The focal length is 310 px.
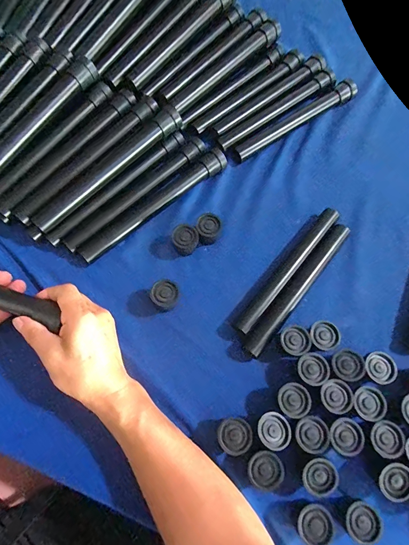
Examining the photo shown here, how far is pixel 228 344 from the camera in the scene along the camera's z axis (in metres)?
0.39

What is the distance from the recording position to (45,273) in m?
0.41

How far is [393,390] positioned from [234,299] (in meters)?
0.20

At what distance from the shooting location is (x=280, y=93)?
518 millimetres

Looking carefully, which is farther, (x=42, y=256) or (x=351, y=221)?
(x=351, y=221)

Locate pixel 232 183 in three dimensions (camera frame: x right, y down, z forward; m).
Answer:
(0.043, -0.136, 0.474)

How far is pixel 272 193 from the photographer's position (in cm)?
47.5

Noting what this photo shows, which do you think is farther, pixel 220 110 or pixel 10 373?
pixel 220 110

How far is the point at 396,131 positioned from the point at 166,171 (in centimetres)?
39.3

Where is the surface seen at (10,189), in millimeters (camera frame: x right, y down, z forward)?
(-255, -109, 409)

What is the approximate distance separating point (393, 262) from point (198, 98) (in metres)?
0.39

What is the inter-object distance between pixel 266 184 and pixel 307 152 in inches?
3.57

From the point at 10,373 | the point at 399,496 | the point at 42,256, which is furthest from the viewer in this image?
the point at 42,256

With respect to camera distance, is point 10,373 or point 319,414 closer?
point 319,414

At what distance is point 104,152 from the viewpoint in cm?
42.8

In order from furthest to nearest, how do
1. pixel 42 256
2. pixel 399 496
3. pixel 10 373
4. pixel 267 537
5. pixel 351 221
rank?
pixel 351 221
pixel 42 256
pixel 10 373
pixel 399 496
pixel 267 537

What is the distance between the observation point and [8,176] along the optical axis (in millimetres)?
409

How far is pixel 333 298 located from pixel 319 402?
139 mm

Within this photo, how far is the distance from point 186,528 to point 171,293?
8.94 inches

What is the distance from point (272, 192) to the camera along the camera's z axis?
47.5cm

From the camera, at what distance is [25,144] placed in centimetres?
41.5

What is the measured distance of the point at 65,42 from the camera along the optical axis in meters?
0.45

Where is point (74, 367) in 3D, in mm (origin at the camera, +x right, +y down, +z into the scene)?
(-125, 91, 299)
